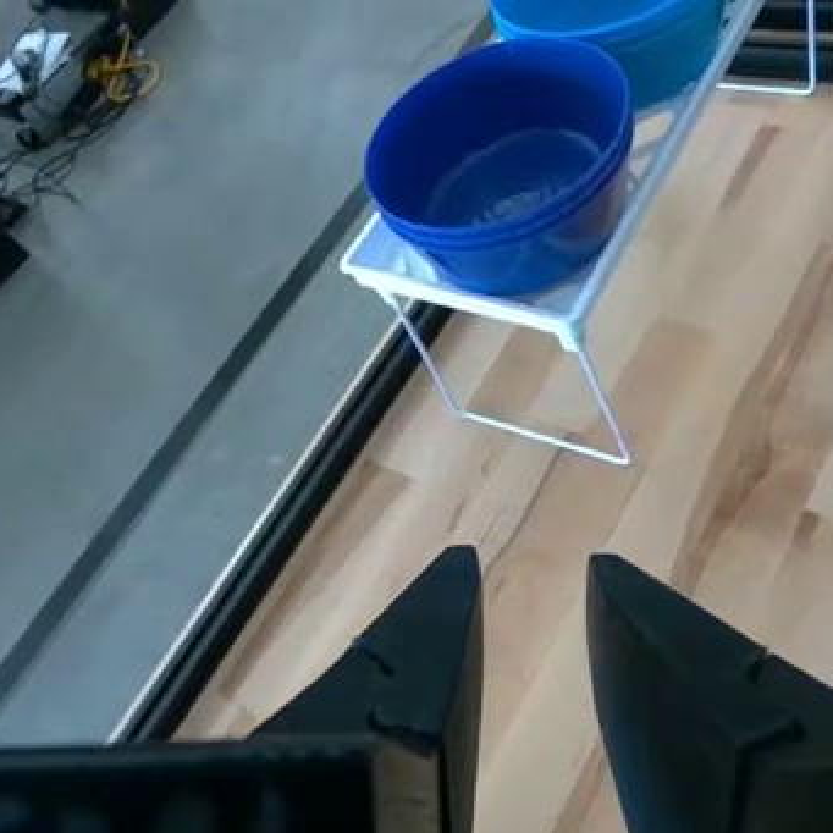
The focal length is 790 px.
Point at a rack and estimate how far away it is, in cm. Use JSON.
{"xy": [382, 265], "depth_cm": 39.2}
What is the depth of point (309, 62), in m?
2.51
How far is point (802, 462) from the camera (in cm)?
43.4
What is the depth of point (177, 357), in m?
1.99
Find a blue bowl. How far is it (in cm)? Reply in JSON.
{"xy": [497, 179], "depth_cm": 38.9}
